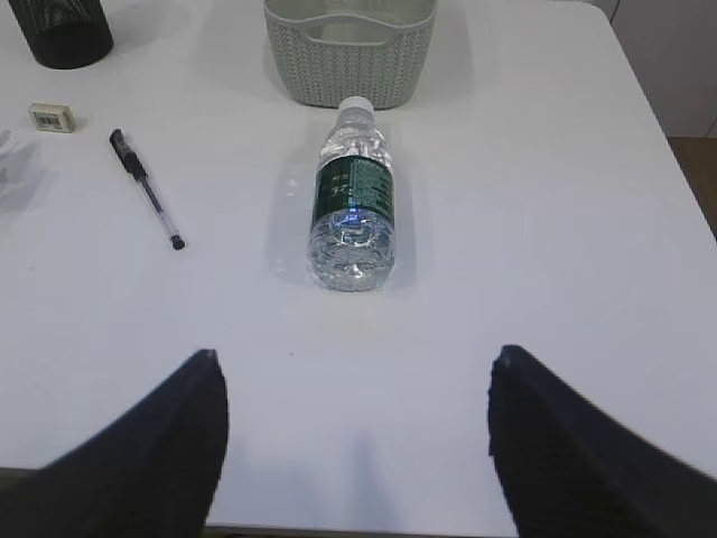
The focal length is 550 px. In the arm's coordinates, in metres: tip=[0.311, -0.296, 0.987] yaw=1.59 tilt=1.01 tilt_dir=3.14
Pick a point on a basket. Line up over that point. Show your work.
Basket: pixel (350, 55)
Going straight down, the gripper lands at: (339, 514)
Offset right in the picture ≈ 0.010 m
Offset up in the picture ≈ 0.351 m
Picture right, in the arm's axes = (cos(yaw), sin(yaw)) = (cos(1.59), sin(1.59)) = (-0.019, 1.000)
Picture up, in the arm's axes = (-sin(yaw), cos(yaw)) = (-1.000, -0.019)
Move = offset right * picture right + offset up * picture up = 0.010 * (-0.019, 1.000) + 0.351 * (-1.000, -0.019) = (-0.351, 0.003) m
Goal = tip + move = (0.311, -0.296) + (-0.351, 0.003) = (-0.040, -0.293) m
Length of the move = sqrt((-0.351)^2 + 0.003^2) = 0.351 m
Lined up before moving (within 0.02 m)? 0.351 >= 0.02, so no
